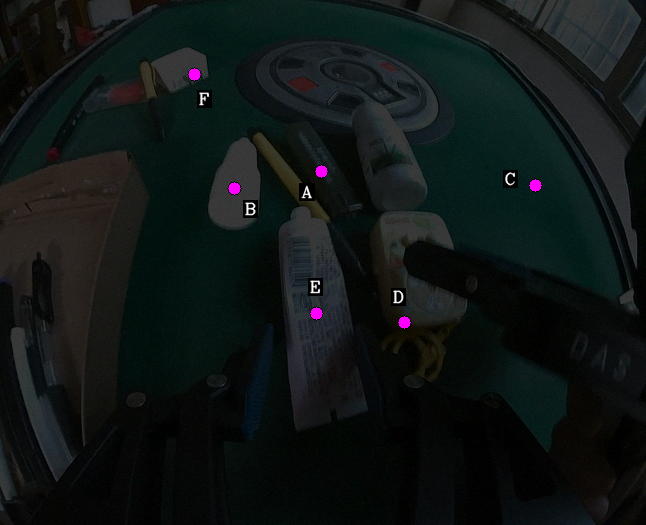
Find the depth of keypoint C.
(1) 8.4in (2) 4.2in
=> (1)
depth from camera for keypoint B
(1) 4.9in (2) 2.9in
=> (1)
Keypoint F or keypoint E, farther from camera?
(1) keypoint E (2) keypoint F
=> (2)
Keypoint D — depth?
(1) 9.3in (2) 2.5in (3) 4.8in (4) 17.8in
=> (3)
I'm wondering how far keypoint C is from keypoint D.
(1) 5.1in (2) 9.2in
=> (2)
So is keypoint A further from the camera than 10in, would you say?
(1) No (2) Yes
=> (1)
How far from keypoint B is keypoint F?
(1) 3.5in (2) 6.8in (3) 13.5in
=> (2)
